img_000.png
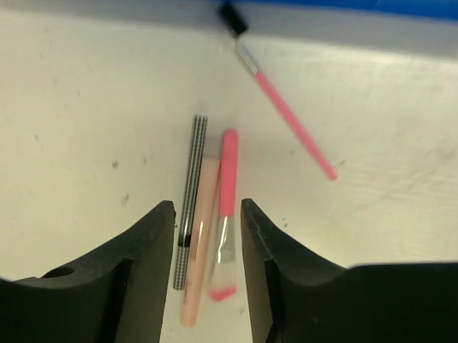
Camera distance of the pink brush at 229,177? 22.7 cm
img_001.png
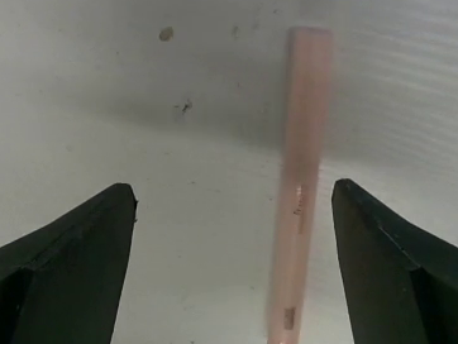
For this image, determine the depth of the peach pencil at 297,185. 18.1 cm
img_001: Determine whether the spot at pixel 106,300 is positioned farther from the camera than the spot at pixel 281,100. No
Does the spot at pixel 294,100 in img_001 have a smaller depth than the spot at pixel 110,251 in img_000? No
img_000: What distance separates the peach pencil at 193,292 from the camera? 25.0 cm
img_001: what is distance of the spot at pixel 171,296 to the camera 21.8 cm
